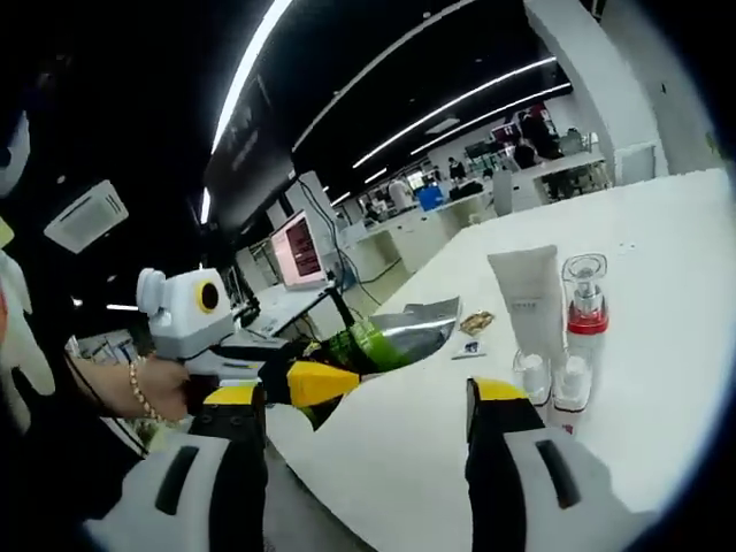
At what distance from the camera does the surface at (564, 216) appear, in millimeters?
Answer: 614 mm
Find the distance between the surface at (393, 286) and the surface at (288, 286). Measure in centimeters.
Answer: 238.8 cm
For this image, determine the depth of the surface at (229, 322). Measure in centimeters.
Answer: 20.2 cm
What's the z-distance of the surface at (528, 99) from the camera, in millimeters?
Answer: 3437 mm
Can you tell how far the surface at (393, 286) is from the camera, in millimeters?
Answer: 3238 mm
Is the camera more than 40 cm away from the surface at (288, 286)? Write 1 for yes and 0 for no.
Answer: 1
